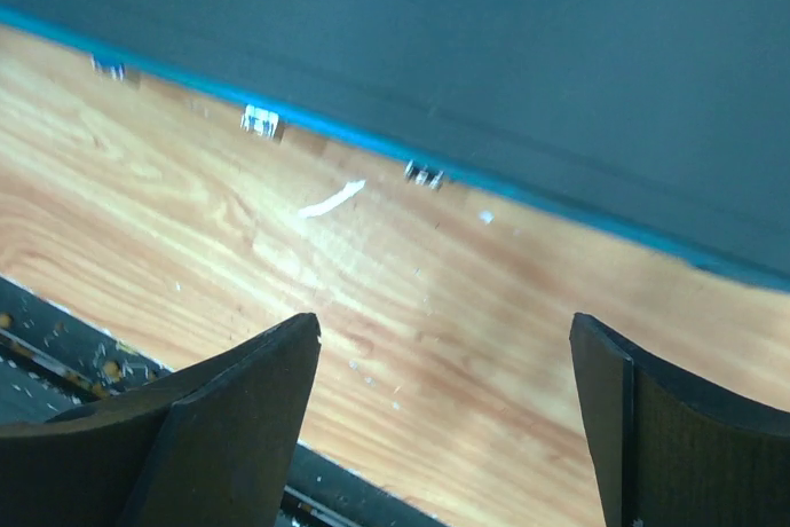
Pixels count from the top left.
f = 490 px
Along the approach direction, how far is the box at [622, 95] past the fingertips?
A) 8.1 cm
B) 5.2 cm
A
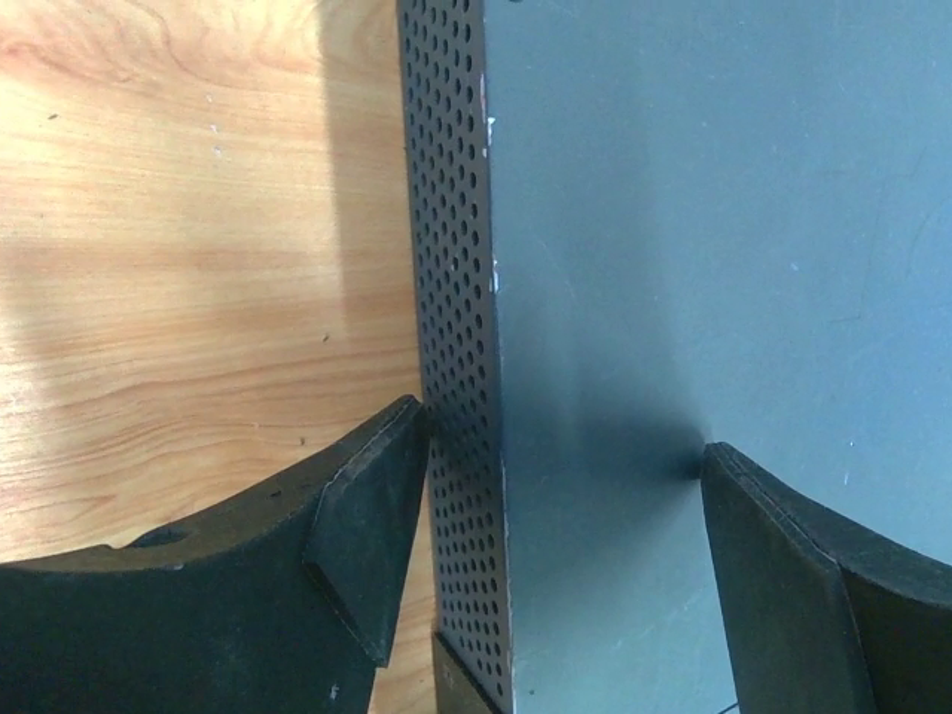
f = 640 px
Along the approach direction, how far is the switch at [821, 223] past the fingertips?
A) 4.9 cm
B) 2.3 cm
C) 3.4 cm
A
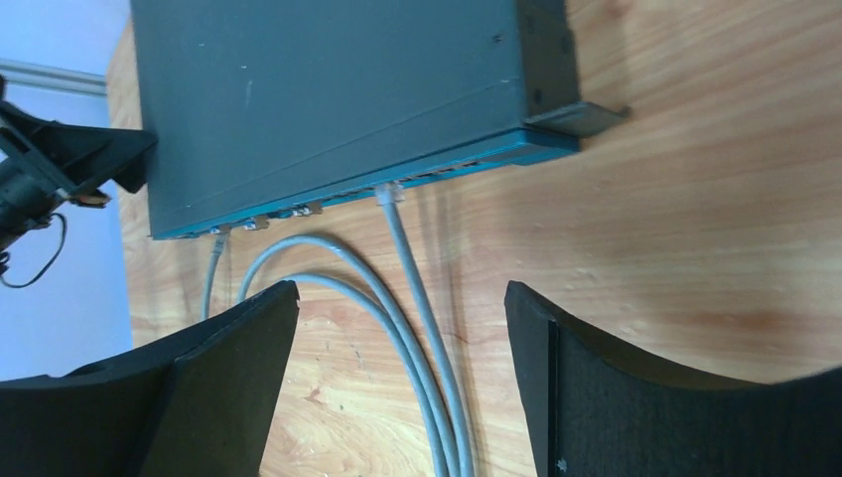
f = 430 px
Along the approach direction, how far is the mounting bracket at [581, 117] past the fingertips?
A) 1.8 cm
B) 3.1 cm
B
